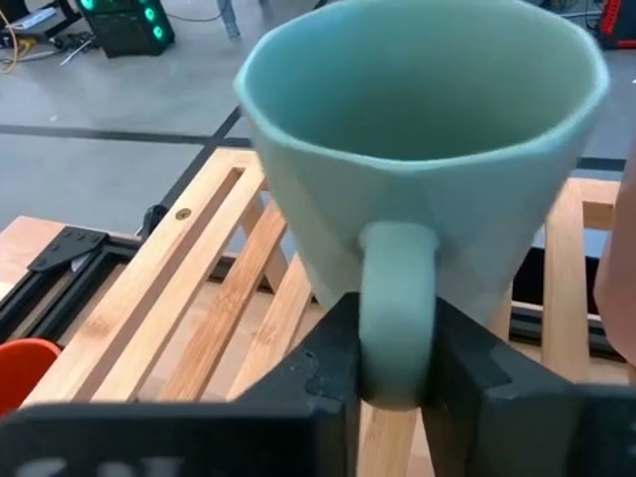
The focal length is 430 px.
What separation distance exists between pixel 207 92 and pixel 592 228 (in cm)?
251.8

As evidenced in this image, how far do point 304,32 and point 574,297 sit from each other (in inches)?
5.26

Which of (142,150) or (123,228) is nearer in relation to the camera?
(123,228)

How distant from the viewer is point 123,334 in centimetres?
19.4

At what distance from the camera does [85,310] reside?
42.3 centimetres

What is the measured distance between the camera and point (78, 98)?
2703 mm

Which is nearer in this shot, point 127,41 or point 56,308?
point 56,308

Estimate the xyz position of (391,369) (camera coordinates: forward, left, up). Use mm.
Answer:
(79, -14, -24)

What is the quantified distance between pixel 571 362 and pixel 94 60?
11.820 ft

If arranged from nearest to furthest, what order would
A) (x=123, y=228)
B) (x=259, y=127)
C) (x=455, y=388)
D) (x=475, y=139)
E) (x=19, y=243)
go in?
1. (x=455, y=388)
2. (x=259, y=127)
3. (x=475, y=139)
4. (x=19, y=243)
5. (x=123, y=228)

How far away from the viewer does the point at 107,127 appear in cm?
237.9

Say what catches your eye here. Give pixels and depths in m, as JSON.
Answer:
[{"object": "green mug", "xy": [416, 146], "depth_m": 0.145}]

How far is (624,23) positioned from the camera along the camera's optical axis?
2.032 meters

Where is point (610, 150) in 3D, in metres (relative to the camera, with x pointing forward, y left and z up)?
(1.620, -1.164, 0.351)

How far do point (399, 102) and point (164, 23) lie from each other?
131.79 inches

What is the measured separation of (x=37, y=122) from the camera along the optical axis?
2.578 m

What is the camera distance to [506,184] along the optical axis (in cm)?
7.9

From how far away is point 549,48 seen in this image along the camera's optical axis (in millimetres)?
104
